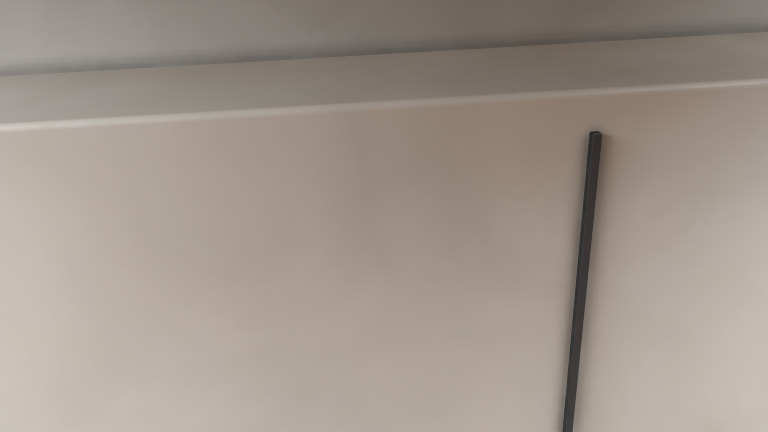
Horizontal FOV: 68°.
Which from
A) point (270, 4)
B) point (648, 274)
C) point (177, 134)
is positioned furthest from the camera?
point (270, 4)

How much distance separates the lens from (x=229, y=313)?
760mm

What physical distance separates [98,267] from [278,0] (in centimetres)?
59.8

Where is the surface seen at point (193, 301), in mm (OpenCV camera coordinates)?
(-252, 113, 751)

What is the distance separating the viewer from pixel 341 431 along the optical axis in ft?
2.78

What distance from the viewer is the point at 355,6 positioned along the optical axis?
3.504ft

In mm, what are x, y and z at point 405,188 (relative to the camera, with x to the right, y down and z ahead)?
(27, -34, 702)

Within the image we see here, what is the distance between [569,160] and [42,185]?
2.093 ft

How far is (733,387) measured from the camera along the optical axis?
2.770 ft

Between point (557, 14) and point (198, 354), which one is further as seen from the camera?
point (557, 14)

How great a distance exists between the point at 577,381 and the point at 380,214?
384 mm

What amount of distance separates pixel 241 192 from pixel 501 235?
33.2cm

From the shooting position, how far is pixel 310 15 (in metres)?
1.07

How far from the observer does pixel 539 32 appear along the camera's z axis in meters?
1.10

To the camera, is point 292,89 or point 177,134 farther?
point 292,89

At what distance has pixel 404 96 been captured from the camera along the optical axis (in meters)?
0.68

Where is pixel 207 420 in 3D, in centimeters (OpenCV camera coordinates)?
(-25.7, 29.8, 82.8)

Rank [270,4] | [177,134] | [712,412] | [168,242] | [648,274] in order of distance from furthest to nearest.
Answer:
[270,4] > [712,412] > [648,274] > [168,242] > [177,134]

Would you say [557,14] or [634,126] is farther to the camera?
[557,14]

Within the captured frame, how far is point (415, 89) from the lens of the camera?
2.365 ft

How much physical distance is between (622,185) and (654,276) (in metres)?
0.15

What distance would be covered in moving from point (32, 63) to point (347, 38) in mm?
603

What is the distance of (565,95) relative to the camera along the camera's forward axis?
2.185 ft
